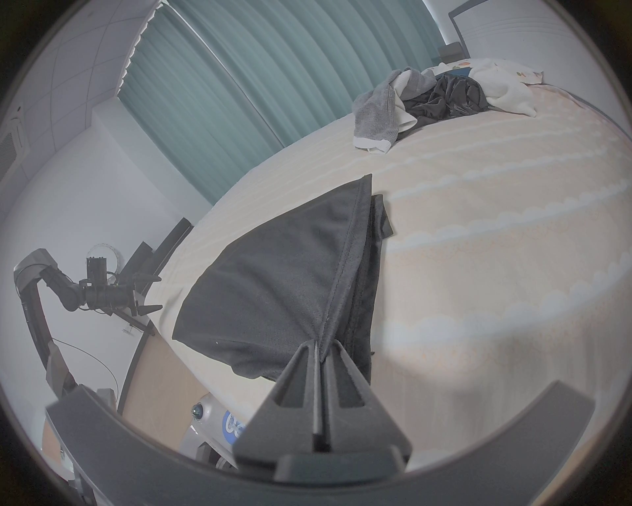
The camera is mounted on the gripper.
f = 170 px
Input: How far is point (x=356, y=358) from me, looking through this camera?
Output: 0.092 metres
Input: For this image, determine the depth of point (x=251, y=185).
Output: 0.769 metres
Input: How much depth separates point (x=421, y=203) from point (x=308, y=128)?
Output: 1.215 metres
Input: is point (x=420, y=233) more distant from the lens than point (x=186, y=189)
Output: No
Input: Compute the norm of the vector from point (x=251, y=185) to point (x=356, y=358).
Output: 0.854 metres
Input: What's the z-distance of point (x=249, y=222) from the camera?
Output: 0.395 metres
